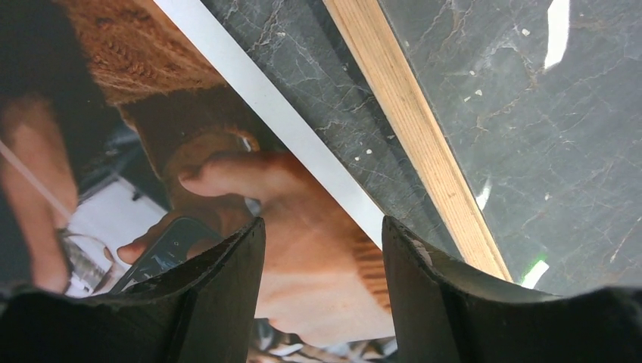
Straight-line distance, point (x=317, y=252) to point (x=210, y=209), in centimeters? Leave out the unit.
6.8
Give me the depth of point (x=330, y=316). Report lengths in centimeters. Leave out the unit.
22.0
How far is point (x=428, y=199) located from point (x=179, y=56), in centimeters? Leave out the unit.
14.8
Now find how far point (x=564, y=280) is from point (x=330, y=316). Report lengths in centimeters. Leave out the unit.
15.1
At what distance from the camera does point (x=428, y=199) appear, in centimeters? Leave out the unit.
18.5
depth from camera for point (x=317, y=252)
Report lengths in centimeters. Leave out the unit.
19.8
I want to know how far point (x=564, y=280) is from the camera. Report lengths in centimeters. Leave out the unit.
20.5
